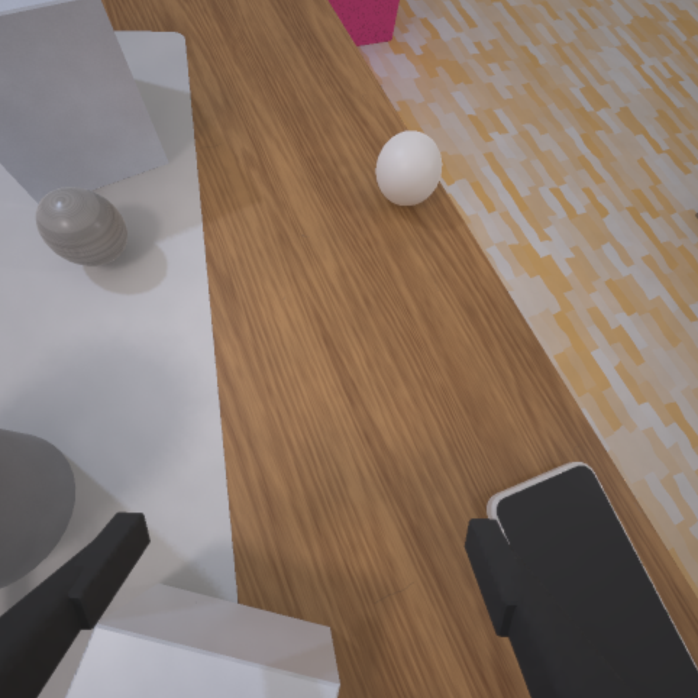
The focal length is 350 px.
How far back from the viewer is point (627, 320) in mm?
1013

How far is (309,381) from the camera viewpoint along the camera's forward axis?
0.202 metres

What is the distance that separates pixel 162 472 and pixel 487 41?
6.032ft

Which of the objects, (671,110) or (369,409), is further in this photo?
(671,110)

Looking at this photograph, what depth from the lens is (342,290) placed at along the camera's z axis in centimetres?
22.7

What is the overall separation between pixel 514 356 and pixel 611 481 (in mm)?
90

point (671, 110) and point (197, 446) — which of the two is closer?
point (197, 446)

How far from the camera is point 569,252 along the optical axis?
3.543 feet

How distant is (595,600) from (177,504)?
214mm

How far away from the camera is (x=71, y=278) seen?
207 millimetres

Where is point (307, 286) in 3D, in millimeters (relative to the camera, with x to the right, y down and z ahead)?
(-26, -39, 225)

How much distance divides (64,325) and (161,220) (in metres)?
0.084

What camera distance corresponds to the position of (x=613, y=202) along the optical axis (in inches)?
46.51

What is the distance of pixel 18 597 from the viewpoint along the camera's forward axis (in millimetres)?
149

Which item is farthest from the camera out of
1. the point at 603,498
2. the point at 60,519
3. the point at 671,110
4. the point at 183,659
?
the point at 671,110

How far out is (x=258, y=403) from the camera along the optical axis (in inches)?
7.63

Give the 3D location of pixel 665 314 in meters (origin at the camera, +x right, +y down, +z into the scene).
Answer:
(0.918, -0.096, 1.037)
